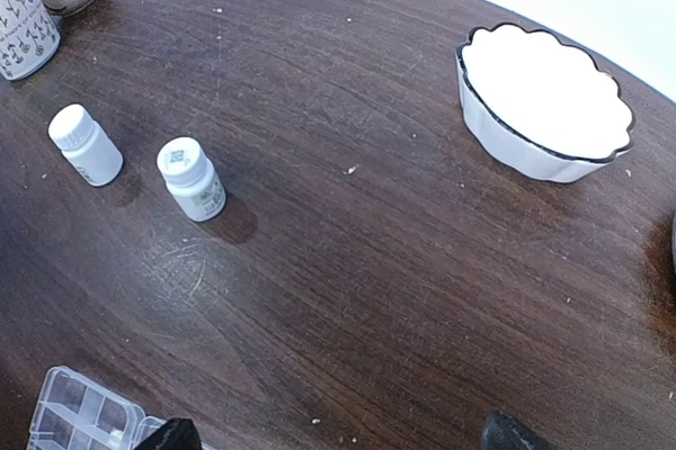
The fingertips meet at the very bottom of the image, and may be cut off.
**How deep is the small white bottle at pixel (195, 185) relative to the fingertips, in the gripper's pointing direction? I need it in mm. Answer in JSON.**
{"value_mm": 131}

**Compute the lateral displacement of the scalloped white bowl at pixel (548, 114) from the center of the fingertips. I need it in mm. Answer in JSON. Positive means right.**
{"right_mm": 161}

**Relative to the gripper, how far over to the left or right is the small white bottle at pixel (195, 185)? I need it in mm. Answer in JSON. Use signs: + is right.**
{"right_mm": -78}

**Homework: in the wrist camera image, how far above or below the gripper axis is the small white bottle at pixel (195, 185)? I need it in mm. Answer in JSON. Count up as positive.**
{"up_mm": 34}

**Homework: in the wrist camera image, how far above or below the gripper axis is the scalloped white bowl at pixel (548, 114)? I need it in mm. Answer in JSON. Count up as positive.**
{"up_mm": 73}

